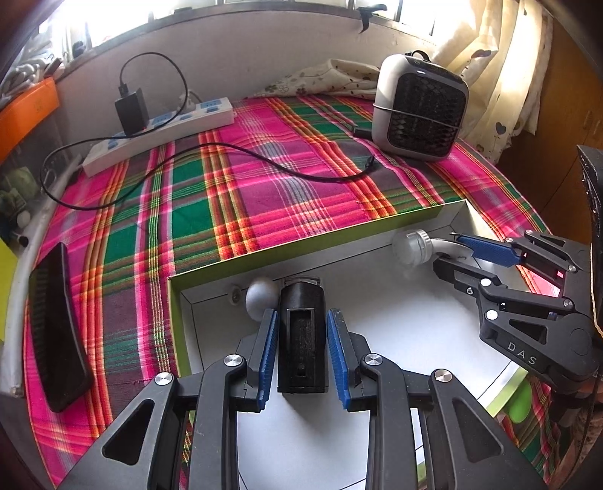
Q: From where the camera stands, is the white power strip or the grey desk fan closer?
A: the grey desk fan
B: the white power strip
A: A
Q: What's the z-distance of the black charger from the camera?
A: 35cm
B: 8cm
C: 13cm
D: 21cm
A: D
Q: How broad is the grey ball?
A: 2cm
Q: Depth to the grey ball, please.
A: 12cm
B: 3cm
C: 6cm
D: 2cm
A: A
